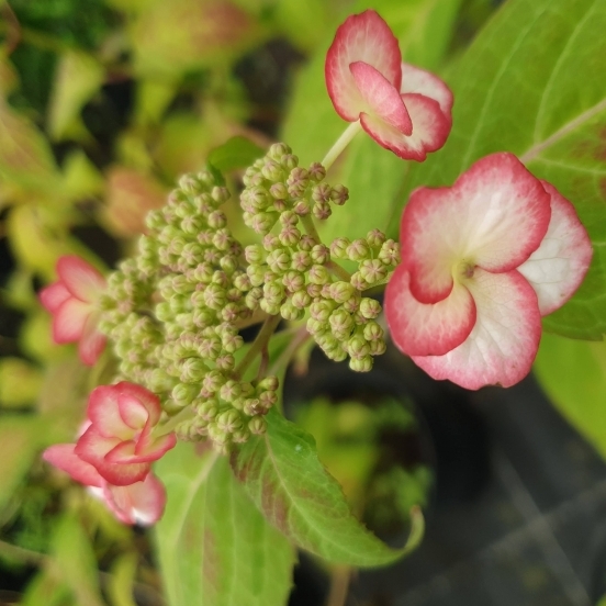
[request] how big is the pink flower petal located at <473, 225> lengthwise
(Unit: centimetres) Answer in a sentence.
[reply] In real life, the pink flower petal located at <473, 225> is about 2.0 cm long.
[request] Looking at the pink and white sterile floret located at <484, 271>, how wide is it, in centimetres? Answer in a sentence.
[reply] To grasp the pink and white sterile floret located at <484, 271>, the gripper must open about 2.9 cm.
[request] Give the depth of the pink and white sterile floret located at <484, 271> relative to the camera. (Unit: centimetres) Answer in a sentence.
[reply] From the lens, the pink and white sterile floret located at <484, 271> is about 12.8 cm away.
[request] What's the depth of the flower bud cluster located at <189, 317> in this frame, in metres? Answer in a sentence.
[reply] The z-distance from the camera to the flower bud cluster located at <189, 317> is 0.146 m.
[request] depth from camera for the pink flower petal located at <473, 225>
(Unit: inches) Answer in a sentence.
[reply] The camera sees the pink flower petal located at <473, 225> at a depth of 4.8 in.
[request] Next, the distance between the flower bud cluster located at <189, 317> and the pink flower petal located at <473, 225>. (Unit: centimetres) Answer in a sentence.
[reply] The distance separating the flower bud cluster located at <189, 317> and the pink flower petal located at <473, 225> is roughly 4.8 cm.
